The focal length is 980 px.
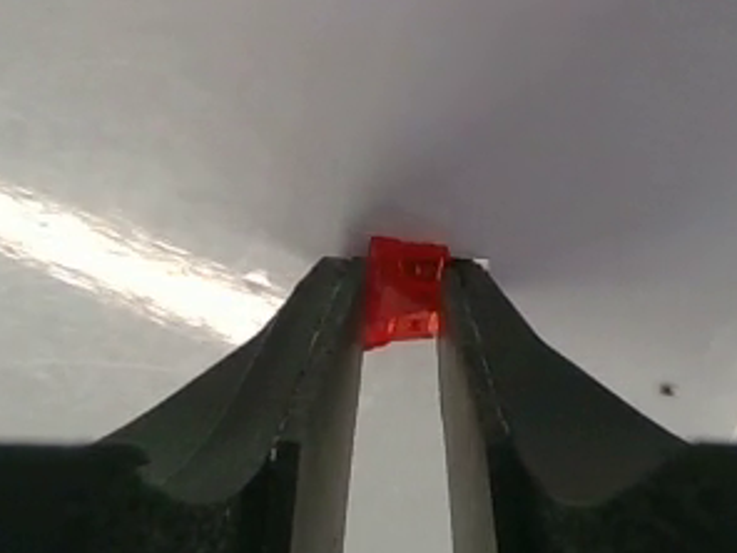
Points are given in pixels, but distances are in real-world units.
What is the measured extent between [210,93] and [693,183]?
7.2cm

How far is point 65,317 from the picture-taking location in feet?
0.518

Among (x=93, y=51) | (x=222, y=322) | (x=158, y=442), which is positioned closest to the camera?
(x=158, y=442)

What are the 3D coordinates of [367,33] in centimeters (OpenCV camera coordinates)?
(0.0, -3.4, 13.3)

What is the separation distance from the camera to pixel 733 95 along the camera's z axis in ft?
0.447

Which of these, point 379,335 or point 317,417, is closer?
point 317,417

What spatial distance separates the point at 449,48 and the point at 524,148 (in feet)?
0.062

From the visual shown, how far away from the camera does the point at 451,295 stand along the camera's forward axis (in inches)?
4.93

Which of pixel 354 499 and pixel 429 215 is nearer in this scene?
pixel 429 215

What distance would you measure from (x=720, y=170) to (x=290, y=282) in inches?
2.66

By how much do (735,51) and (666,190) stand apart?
23 millimetres

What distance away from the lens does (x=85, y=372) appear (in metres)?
0.163

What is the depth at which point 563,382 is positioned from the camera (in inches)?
3.74

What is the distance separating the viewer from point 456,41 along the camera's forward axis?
133 mm

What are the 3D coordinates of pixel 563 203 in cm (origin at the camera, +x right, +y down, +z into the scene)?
(2.9, -1.1, 14.6)

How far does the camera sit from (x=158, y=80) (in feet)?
0.450

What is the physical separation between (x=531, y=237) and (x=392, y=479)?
0.052 meters

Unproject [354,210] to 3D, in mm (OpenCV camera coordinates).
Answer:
(-2, -10, 147)

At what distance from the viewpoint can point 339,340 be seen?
111mm

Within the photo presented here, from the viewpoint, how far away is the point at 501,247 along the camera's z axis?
0.493ft

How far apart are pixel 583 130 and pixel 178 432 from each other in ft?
0.265

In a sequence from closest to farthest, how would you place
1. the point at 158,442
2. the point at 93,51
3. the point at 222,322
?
the point at 158,442
the point at 93,51
the point at 222,322

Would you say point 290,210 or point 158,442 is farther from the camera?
point 290,210
